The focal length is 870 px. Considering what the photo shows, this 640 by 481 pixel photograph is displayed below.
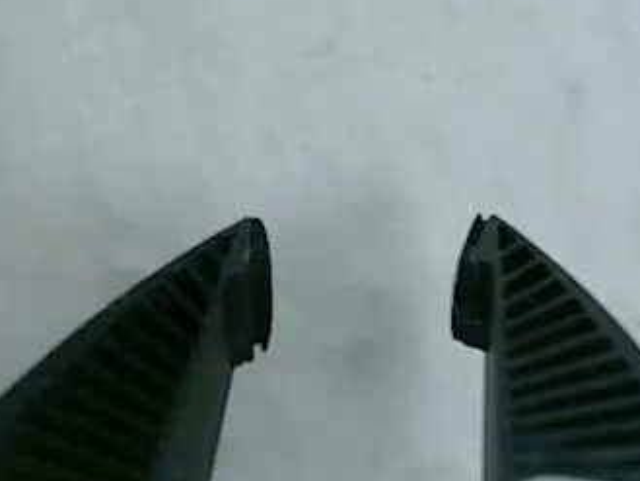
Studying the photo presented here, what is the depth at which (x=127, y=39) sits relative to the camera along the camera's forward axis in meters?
0.21

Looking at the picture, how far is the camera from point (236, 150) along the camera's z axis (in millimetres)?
212

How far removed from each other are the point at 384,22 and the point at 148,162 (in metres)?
0.07

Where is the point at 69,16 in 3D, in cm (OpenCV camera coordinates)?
(-6.0, -5.3, 20.7)

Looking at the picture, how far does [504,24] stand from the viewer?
0.714ft

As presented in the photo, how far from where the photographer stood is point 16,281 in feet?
0.68

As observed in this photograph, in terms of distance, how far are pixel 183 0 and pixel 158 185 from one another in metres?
0.04

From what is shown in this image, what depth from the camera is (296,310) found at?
0.699 feet

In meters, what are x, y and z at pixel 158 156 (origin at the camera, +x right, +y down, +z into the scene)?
(-0.039, -0.020, 0.210)

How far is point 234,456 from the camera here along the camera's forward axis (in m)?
0.21

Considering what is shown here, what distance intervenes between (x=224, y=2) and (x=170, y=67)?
0.02 metres

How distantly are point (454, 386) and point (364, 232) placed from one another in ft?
0.14

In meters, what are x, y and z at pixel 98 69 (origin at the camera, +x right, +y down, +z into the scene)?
(-0.053, -0.041, 0.208)

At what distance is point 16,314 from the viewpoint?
20.6cm

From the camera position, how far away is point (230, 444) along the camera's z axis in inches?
8.41

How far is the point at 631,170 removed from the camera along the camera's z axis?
0.723ft

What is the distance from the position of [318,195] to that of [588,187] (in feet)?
0.22

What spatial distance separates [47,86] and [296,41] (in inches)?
2.36
